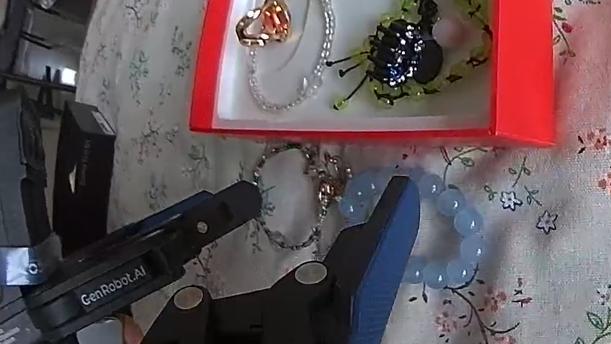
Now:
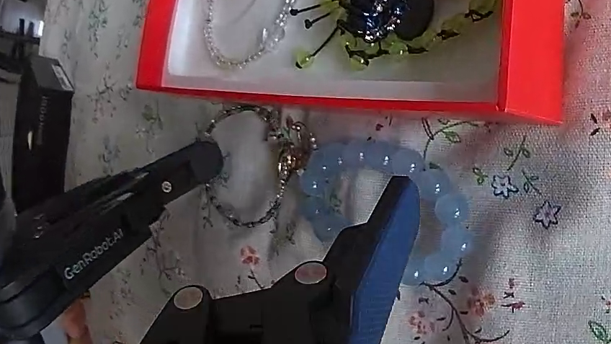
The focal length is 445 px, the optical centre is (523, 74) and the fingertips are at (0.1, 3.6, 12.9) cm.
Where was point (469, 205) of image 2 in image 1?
[483, 218]
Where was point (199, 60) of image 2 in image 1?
[245, 105]
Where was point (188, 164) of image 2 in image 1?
[224, 204]
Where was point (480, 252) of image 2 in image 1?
[493, 256]
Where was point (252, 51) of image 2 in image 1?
[294, 97]
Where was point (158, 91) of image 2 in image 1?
[209, 132]
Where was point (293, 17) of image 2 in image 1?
[329, 68]
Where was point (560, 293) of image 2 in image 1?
[561, 288]
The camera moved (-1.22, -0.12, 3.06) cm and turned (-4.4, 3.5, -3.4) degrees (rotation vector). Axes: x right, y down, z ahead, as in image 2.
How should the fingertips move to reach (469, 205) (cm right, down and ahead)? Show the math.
Same point in image 1: (483, 218)
Lens distortion: small
With the camera's turn undone = (483, 218) rotated by (4.4, -3.5, 3.4) degrees = (449, 179)
Parallax in y = 179 - 205 = -26 px
Pixels from centre = 179 - 74 = 105 px
Depth = (focal length · move down - pixels from centre · move ahead) / parallax = (445 · (-0.12) - 105 · 3.06) / (-26) = (-53.4 - 321.3) / (-26) = -374.7 / (-26) = 14.4 cm
Right of the camera ≈ -1.8 cm
Down from the camera ≈ 4.4 cm
Offset = (right, down, depth) - fingertips = (-1.8, 4.4, 14.4) - (0.1, 3.6, 12.9) = (-1.9, 0.8, 1.5) cm
Between the fingers? maybe
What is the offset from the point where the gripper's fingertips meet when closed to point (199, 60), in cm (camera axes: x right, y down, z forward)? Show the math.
Same point in image 1: (245, 105)
Lens distortion: too large to triangulate
Depth ≈ 15.9 cm
Right of the camera ≈ -14.4 cm
Down from the camera ≈ -0.6 cm
Offset = (right, down, depth) - fingertips = (-14.4, -0.6, 15.9) - (0.1, 3.6, 12.9) = (-14.5, -4.2, 3.0) cm
Between the fingers? no
